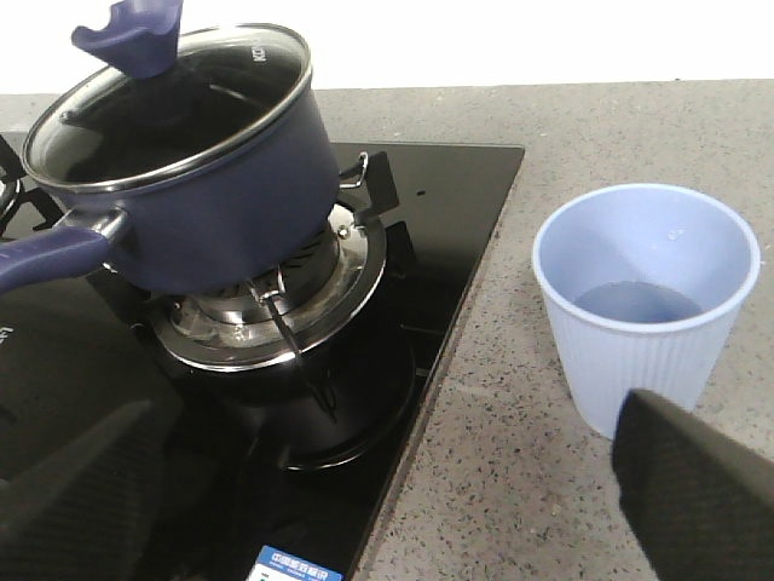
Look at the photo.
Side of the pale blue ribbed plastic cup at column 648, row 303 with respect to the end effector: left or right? right
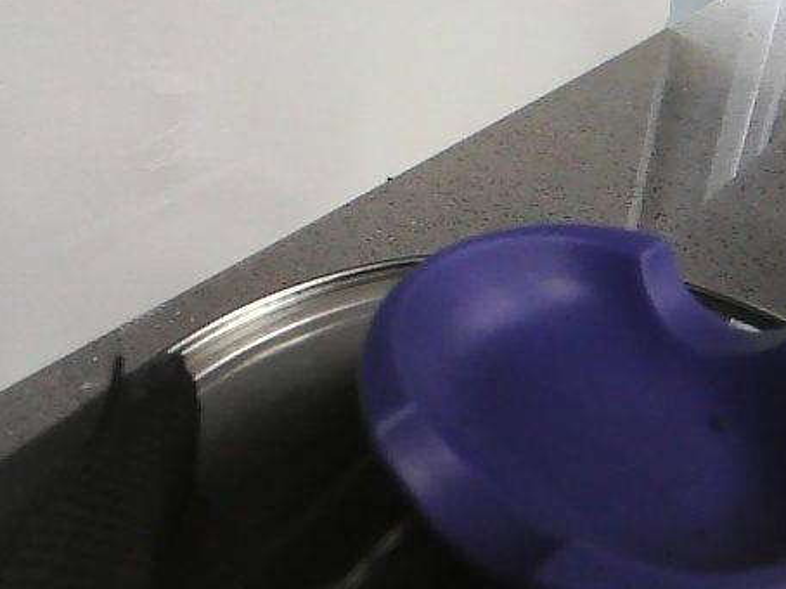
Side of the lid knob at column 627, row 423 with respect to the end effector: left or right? right
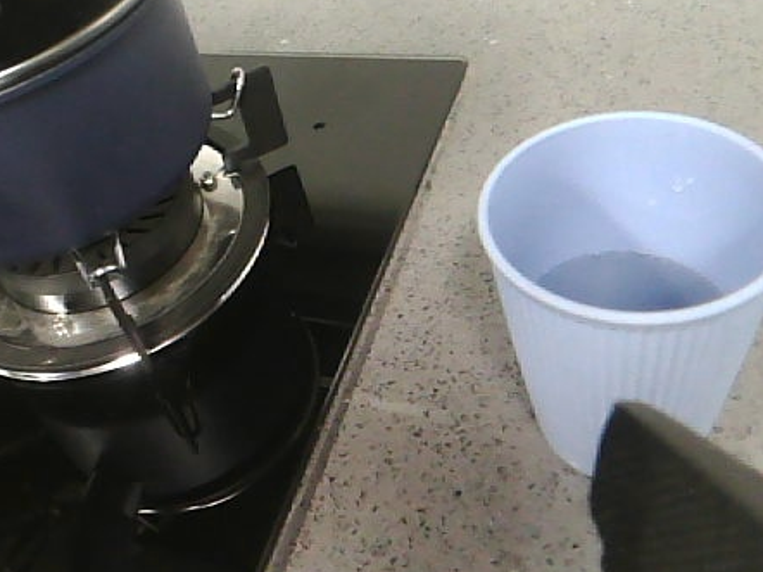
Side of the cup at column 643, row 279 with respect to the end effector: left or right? right
